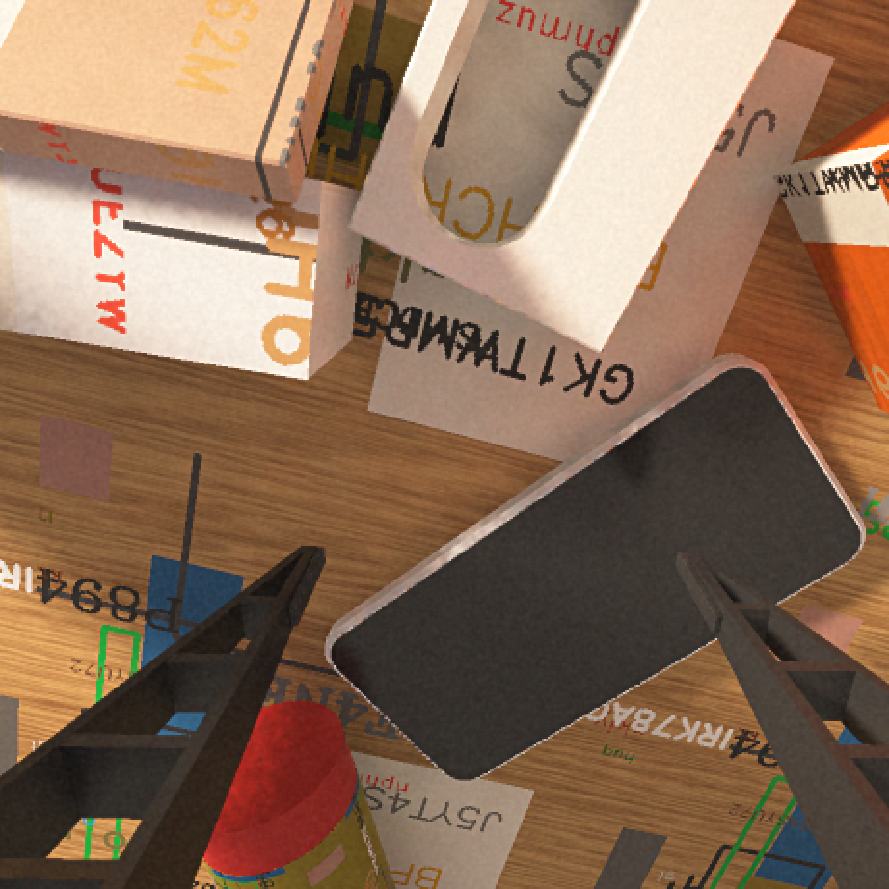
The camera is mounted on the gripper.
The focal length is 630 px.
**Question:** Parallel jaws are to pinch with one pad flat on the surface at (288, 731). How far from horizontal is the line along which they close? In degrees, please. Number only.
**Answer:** 0

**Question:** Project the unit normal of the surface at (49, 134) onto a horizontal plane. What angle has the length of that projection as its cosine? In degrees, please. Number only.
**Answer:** 40

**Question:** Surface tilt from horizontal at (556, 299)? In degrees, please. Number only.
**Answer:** 0

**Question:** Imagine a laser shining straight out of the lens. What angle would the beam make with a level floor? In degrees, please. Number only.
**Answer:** 71

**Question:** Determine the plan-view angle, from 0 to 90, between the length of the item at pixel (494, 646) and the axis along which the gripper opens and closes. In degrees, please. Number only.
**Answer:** 39

